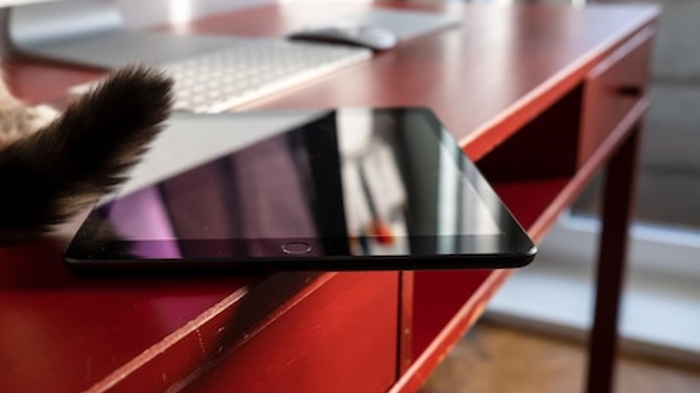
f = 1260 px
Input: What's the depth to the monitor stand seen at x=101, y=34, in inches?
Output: about 40.8 in
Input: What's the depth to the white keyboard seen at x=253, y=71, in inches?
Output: about 34.6 in
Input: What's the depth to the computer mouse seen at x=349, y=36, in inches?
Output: about 39.0 in
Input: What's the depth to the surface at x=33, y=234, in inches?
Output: about 24.3 in
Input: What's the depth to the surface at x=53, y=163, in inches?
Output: about 23.7 in
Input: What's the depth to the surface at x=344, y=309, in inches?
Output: about 25.3 in
